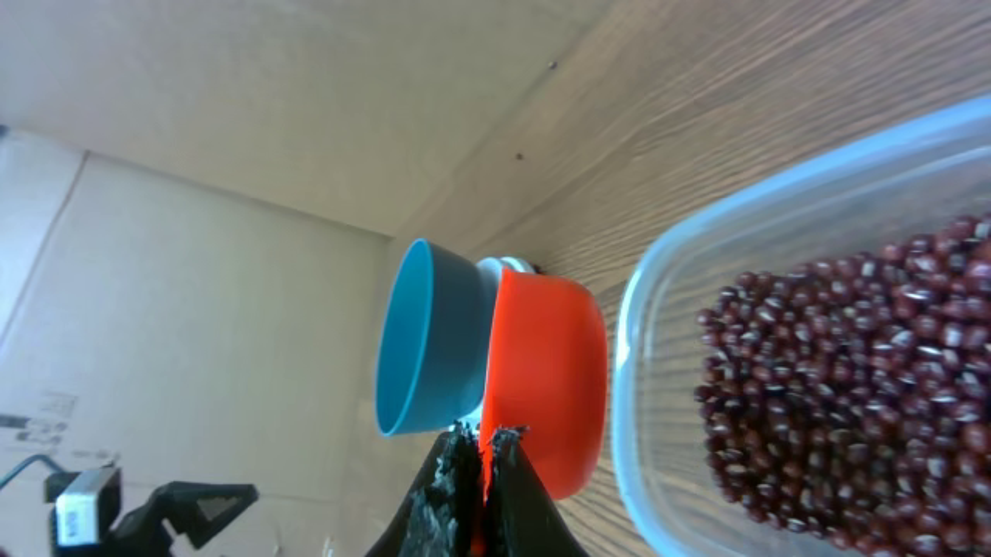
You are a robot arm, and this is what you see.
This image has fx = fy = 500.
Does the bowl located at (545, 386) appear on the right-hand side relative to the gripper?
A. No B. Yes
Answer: B
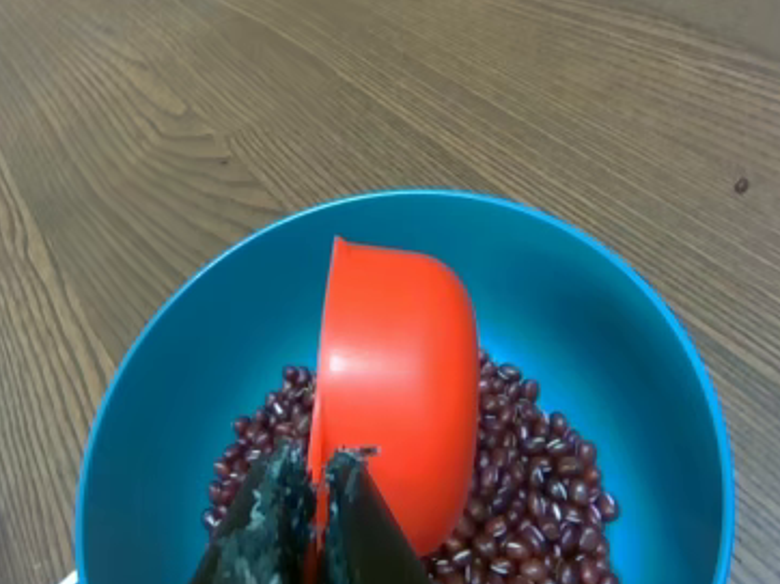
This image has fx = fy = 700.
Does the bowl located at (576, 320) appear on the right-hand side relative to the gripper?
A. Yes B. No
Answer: A
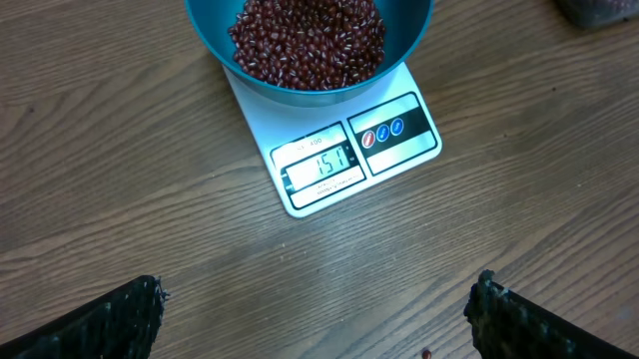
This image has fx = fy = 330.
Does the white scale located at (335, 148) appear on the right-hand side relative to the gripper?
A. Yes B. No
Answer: A
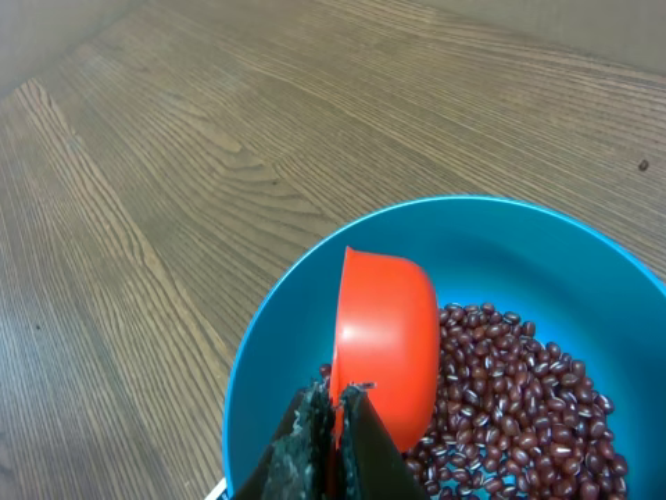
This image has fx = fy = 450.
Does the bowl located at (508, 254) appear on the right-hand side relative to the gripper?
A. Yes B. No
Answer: A
